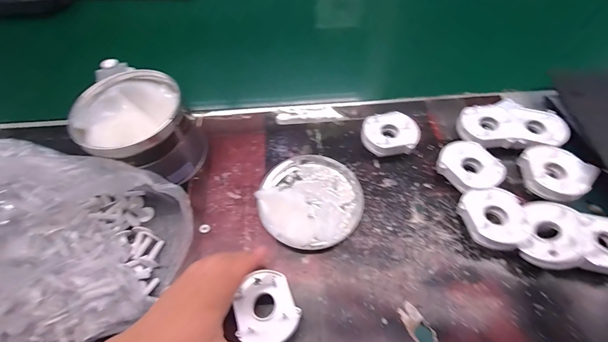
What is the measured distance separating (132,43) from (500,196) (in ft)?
3.06

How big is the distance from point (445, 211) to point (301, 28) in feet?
2.38

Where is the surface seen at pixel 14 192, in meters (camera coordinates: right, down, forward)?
(-0.308, 0.023, 0.326)

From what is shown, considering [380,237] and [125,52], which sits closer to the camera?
[380,237]

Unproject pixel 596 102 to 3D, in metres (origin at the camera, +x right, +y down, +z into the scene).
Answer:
(0.406, -0.096, 0.425)

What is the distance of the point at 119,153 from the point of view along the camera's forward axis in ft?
1.11

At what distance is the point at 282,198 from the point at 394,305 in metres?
0.17

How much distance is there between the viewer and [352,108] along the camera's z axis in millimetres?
477

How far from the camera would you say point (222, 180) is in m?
0.42

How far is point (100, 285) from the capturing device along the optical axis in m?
0.33

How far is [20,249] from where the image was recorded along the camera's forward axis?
1.023 feet

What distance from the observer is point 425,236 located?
367mm

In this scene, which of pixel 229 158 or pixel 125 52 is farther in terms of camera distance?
pixel 125 52

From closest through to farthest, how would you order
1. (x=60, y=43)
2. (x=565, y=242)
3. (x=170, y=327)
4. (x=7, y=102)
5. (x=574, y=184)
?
1. (x=170, y=327)
2. (x=565, y=242)
3. (x=574, y=184)
4. (x=60, y=43)
5. (x=7, y=102)

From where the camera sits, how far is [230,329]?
299mm

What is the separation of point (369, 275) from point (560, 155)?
0.28 meters

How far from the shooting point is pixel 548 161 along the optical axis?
37.8cm

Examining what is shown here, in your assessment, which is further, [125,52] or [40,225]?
[125,52]

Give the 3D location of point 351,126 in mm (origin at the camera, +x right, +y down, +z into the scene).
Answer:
(72, -67, 462)

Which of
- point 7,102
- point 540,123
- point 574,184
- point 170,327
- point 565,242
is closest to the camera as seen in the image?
point 170,327

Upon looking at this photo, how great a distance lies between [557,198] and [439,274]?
0.553 feet

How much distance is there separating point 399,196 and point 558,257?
0.17 metres

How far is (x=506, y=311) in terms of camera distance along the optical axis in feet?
1.06
